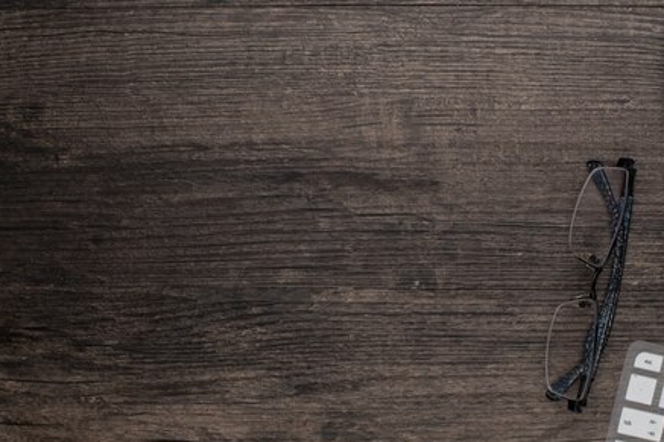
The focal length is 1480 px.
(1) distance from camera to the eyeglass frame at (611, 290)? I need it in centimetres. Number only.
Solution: 81.8
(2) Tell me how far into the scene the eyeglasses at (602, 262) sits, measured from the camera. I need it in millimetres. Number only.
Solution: 817
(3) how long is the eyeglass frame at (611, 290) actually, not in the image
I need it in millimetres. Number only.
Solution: 142
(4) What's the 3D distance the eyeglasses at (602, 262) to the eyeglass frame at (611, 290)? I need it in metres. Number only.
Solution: 0.017
